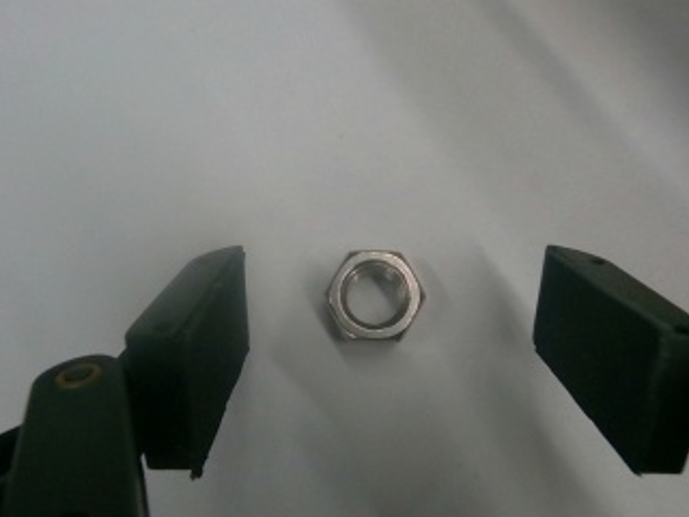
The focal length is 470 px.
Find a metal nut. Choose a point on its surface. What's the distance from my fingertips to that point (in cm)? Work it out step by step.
Where the fingertips would meet: at (385, 285), depth: about 11.2 cm
Metal nut: at (382, 263), depth: about 11.0 cm
Forward = object depth - fingertip depth = 11.0 - 11.2 = -0.2 cm
Right of the fingertips: about -0.1 cm
Down from the fingertips: about -0.5 cm
Total distance = sqrt(forward^2 + right^2 + down^2) = sqrt((-0.2)^2 + (-0.1)^2 + (-0.5)^2) = 0.5 cm
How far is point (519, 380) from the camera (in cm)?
11.4
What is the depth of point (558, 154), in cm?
12.7
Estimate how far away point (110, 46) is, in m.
0.138
